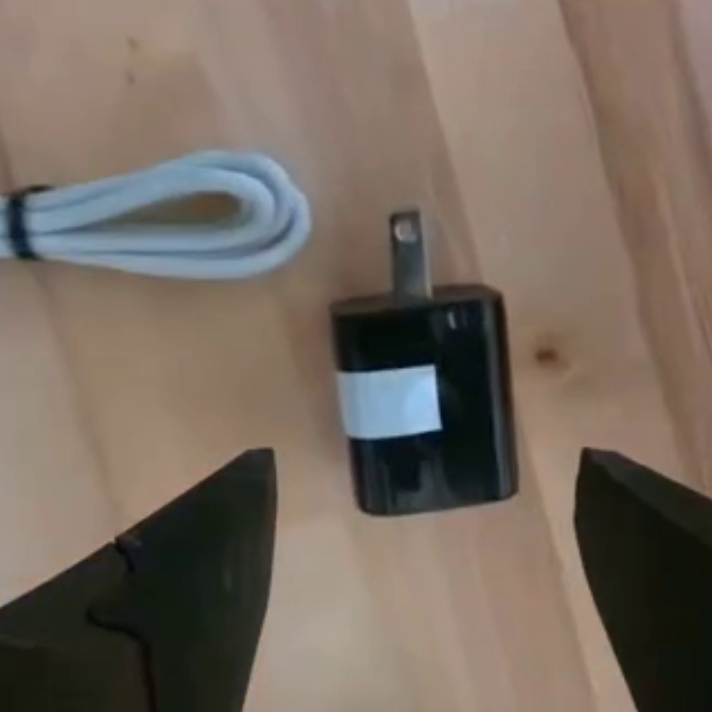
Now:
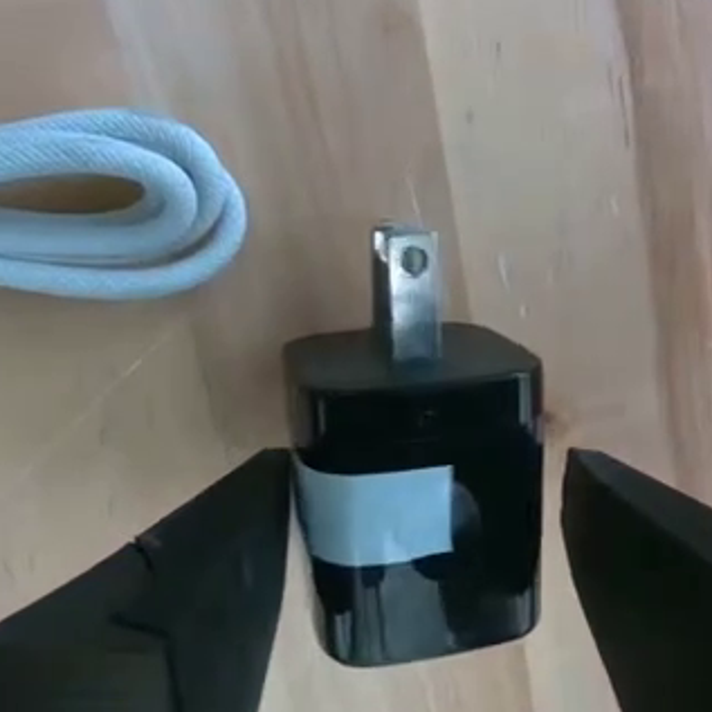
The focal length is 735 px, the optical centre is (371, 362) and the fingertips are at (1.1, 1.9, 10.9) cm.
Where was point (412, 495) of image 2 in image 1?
[408, 387]
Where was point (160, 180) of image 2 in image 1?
[250, 195]
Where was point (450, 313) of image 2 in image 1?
[465, 277]
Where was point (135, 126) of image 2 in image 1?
[232, 160]
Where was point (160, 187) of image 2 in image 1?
[250, 199]
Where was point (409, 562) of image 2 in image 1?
[409, 437]
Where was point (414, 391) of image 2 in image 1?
[406, 310]
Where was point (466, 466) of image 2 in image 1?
[446, 364]
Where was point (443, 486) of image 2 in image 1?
[430, 380]
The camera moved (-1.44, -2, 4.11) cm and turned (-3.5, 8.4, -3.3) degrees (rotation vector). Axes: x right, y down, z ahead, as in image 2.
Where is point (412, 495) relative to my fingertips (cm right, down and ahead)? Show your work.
Same point in image 1: (408, 387)
Lens distortion: small
Corrected for the turn = (408, 387) rotated by (3.5, -8.4, 3.3) degrees = (300, 341)
Parallax in y = 341 - 495 = -154 px
Pixels from centre = 341 - 362 = -21 px
Depth = (focal length · move down - pixels from centre · move ahead) / parallax = (735 · (-2) - (-21) · 4.11) / (-154) = (-1470 - (-86.31)) / (-154) = -1383.69 / (-154) = 9.0 cm
Right of the camera = (x - centre x) · depth / focal length = (412 - 371) · 9.0 / 735 = 0.5 cm
Down from the camera = (y - centre y) · depth / focal length = (495 - 362) · 9.0 / 735 = 1.6 cm
From the fingertips = (right, down, depth) - fingertips = (0.5, 1.6, 9.0) - (1.1, 1.9, 10.9) = (-0.6, -0.3, -1.9) cm
Between the fingers? yes
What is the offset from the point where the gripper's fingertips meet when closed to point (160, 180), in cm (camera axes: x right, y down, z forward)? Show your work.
Same point in image 1: (250, 195)
Lens distortion: small
Corrected for the turn = (250, 195) rotated by (3.5, -8.4, 3.3) degrees = (145, 130)
Parallax in y = 130 - 180 = -50 px
Pixels from centre = 130 - 362 = -232 px
Depth = (focal length · move down - pixels from centre · move ahead) / parallax = (735 · (-2) - (-232) · 4.11) / (-50) = (-1470 - (-953.52)) / (-50) = -516.48 / (-50) = 10.3 cm
Right of the camera = (x - centre x) · depth / focal length = (160 - 371) · 10.3 / 735 = -3.0 cm
Down from the camera = (y - centre y) · depth / focal length = (180 - 362) · 10.3 / 735 = -2.6 cm
From the fingertips = (right, down, depth) - fingertips = (-3.0, -2.6, 10.3) - (1.1, 1.9, 10.9) = (-4.1, -4.5, -0.6) cm
Between the fingers? no
